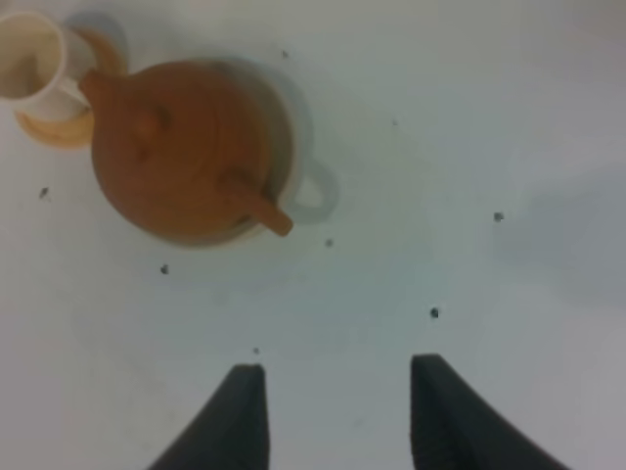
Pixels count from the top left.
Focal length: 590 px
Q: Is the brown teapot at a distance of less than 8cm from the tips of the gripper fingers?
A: no
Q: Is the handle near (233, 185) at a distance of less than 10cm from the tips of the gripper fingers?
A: no
